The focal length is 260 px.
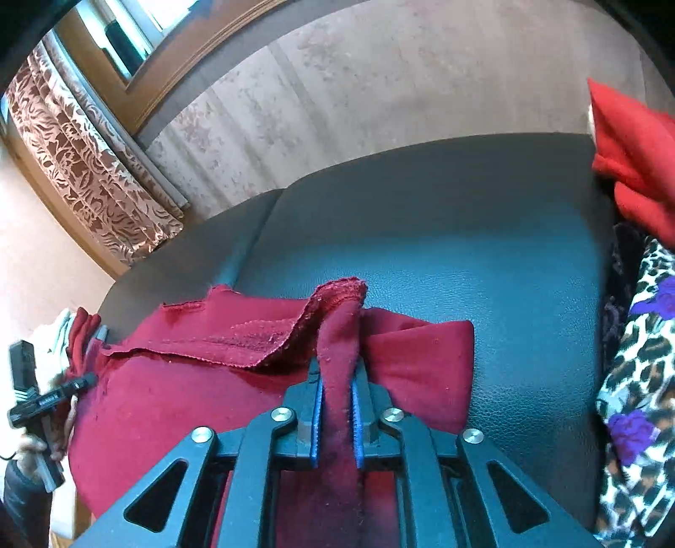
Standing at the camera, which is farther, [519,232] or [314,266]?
[314,266]

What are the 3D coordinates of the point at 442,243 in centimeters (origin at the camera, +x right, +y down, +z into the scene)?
(8.1, -3.7, 18.5)

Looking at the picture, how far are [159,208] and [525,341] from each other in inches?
26.59

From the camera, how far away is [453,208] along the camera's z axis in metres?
0.202

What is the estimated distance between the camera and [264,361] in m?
0.149

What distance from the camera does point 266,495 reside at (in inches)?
1.87

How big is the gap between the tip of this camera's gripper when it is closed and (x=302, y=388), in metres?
0.036

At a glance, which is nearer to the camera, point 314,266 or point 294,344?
point 294,344

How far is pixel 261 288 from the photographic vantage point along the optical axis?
241 mm

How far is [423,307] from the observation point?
0.531 ft

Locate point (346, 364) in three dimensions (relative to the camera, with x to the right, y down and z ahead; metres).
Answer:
(0.004, 0.031, 0.107)

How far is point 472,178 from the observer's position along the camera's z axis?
21.4 cm

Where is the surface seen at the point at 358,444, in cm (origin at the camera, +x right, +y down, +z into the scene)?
(0.7, 4.8, 7.1)

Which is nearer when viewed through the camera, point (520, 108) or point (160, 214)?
point (520, 108)

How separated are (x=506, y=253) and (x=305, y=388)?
0.528 ft

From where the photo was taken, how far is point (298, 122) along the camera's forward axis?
44.8cm

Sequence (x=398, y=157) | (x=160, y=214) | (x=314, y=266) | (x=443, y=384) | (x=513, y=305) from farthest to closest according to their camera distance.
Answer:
(x=160, y=214), (x=398, y=157), (x=314, y=266), (x=513, y=305), (x=443, y=384)

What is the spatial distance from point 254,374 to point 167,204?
61.1 cm

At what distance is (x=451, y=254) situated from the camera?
17.7 centimetres

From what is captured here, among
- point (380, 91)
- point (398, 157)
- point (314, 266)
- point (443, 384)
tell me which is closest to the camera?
point (443, 384)

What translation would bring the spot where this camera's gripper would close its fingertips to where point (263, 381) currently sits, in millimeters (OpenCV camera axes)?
(-45, 17, 15)

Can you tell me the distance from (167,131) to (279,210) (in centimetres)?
48.4

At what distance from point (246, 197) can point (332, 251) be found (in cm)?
51.7

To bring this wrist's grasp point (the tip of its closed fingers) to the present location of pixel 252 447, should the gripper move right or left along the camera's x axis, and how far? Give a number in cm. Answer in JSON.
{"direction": "left", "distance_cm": 2.6}

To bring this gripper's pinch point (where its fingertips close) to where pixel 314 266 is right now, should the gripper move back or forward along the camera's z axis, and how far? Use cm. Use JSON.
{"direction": "forward", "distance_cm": 9.8}

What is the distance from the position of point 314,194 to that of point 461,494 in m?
0.323

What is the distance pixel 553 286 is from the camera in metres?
0.126
